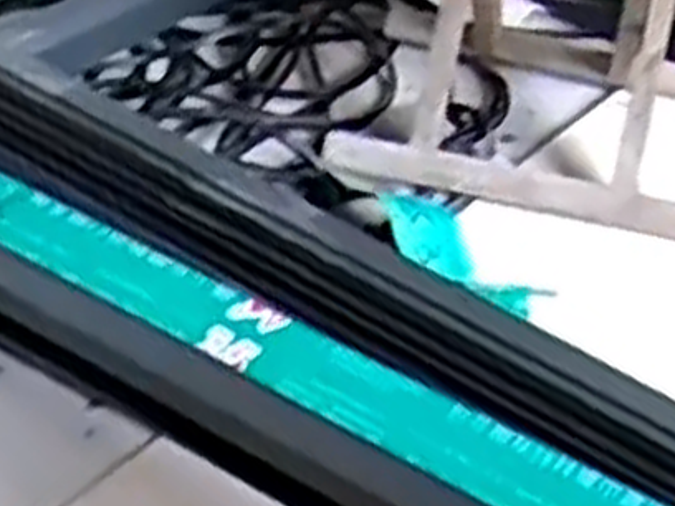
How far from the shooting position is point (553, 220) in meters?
1.048

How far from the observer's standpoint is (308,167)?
1.074m

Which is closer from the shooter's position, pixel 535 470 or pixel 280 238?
pixel 535 470

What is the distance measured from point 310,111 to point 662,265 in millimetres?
322

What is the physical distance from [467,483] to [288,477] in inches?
3.79

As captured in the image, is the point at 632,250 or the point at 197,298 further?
the point at 632,250

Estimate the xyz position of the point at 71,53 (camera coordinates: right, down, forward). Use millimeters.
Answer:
(-245, -185, 1245)

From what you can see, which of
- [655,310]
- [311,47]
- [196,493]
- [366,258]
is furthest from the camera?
[311,47]

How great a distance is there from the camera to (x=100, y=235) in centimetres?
76.9

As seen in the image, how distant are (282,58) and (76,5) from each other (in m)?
0.212

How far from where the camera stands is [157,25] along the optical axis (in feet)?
4.166

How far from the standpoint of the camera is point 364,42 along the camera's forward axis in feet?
3.987

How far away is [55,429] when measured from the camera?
0.862 metres

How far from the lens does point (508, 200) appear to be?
105.9 cm

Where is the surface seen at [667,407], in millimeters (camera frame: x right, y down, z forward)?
(200, 94, 794)

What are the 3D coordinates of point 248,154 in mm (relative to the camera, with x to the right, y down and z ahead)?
(-73, -82, 1103)

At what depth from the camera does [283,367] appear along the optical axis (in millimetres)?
682

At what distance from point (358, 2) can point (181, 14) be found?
0.557 ft

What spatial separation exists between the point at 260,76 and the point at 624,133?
0.332 metres

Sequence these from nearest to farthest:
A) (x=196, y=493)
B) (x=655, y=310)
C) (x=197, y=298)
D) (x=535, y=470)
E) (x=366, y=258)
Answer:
(x=535, y=470) → (x=197, y=298) → (x=196, y=493) → (x=366, y=258) → (x=655, y=310)

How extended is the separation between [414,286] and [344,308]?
2.07 inches

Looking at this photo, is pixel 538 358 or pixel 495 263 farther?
pixel 495 263

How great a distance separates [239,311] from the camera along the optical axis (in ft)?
2.355
